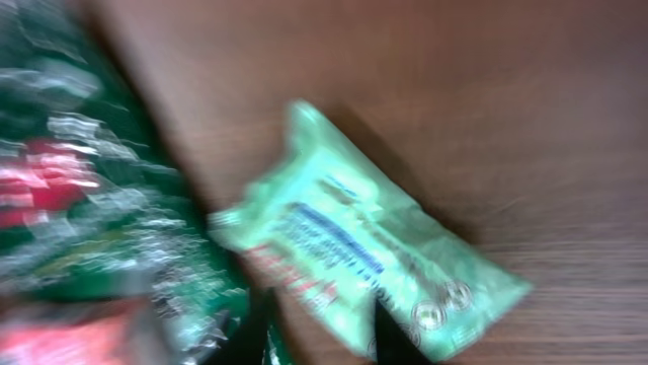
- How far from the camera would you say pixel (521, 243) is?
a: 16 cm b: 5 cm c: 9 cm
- a
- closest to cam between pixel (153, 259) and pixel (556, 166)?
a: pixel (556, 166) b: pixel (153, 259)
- a
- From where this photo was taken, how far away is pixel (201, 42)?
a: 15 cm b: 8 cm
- a
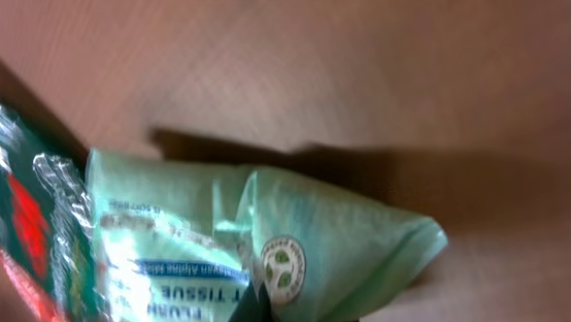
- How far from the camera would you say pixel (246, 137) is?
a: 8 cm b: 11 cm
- b
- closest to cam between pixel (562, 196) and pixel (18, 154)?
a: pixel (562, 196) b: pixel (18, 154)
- a
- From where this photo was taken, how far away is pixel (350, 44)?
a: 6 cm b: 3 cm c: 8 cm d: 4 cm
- c
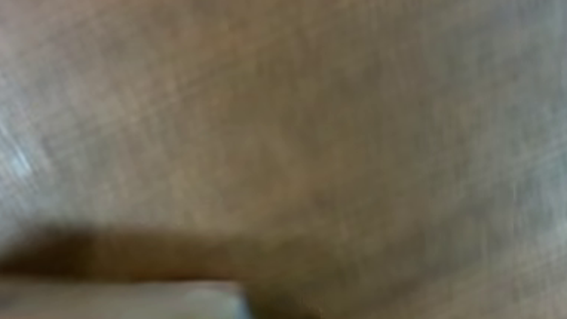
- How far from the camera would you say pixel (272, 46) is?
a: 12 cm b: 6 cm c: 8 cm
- c
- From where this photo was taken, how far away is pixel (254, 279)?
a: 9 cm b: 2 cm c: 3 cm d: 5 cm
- a
